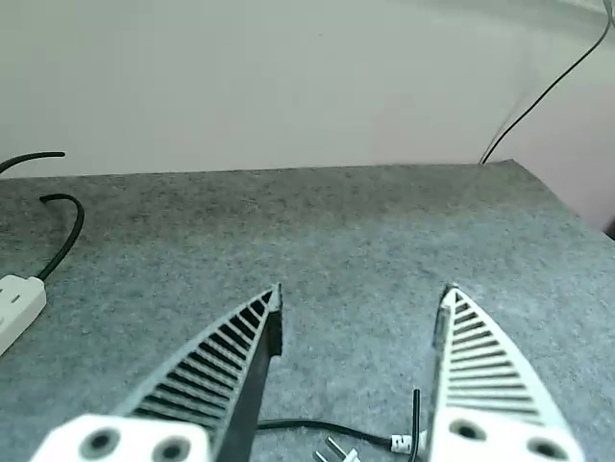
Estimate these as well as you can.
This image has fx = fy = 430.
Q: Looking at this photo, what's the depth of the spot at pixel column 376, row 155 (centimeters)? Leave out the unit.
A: 56.1
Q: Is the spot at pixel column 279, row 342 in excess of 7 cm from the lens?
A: yes
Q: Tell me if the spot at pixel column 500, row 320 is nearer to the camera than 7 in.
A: no
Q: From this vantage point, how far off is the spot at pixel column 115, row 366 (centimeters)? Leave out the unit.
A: 27.8
